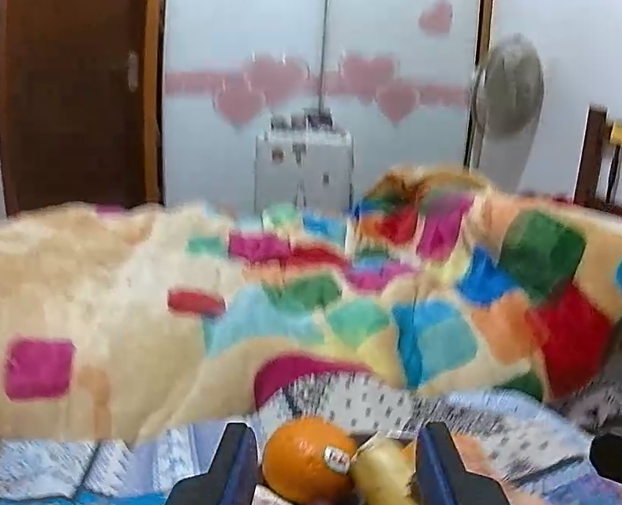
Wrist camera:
the big orange located at 310,460 distance from lens (feet) = 0.9
the spot at 378,98 depth estimate (feet) = 6.8
depth of the spot at 97,8 (feet) = 7.0
point-to-point distance the big orange located at 310,460–the spot at 73,139 (feet) = 8.3
straight-line distance the spot at 97,8 to the spot at 283,202 (feet) = 5.1
est. distance the spot at 378,98 to the spot at 14,166 (feet) = 6.3
estimated 3D distance, the spot at 445,91 to the spot at 106,305 (feet) = 6.4
